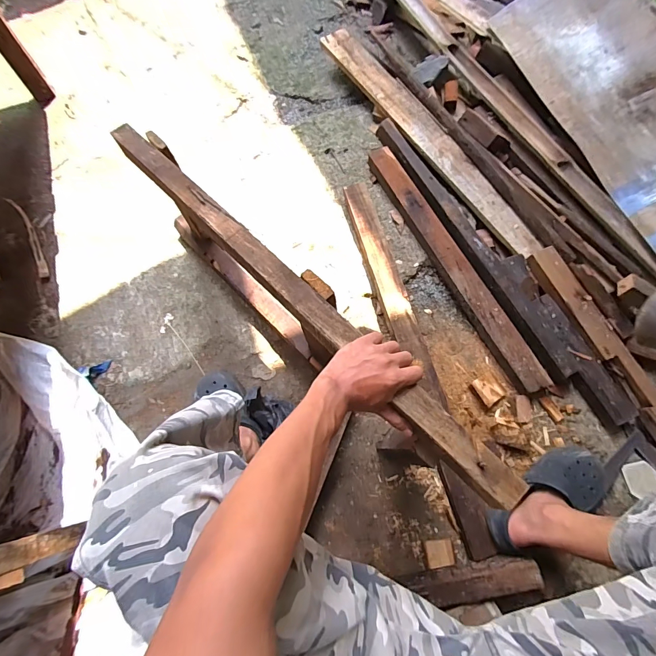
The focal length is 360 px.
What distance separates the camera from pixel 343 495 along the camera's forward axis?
0.783 meters

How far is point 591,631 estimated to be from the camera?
38.7cm

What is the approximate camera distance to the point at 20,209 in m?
0.989

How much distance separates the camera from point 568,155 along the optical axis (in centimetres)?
92.9

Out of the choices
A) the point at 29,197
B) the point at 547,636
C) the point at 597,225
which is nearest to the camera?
the point at 547,636

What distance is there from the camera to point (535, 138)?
97.6cm

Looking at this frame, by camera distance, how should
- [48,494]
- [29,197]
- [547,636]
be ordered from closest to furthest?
[547,636], [48,494], [29,197]

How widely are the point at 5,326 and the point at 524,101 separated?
4.990 ft

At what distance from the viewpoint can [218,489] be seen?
12.08 inches

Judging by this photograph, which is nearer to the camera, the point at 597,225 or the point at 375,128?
the point at 597,225

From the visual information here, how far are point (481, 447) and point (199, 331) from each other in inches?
27.04

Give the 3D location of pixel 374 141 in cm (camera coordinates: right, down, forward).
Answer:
(13.9, -55.4, 106.3)

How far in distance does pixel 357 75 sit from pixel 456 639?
1.278 meters

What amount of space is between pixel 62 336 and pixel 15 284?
274 millimetres

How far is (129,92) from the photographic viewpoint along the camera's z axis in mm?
1160

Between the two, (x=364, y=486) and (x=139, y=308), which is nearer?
(x=364, y=486)

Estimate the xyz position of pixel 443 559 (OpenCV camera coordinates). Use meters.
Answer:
(0.231, 0.462, 0.716)

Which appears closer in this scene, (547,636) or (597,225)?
(547,636)

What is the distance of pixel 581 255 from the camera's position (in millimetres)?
877

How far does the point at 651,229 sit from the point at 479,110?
1.826 feet

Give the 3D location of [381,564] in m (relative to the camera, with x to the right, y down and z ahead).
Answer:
(0.109, 0.486, 0.736)

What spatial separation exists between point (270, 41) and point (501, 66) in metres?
0.754

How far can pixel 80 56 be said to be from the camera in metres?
1.224
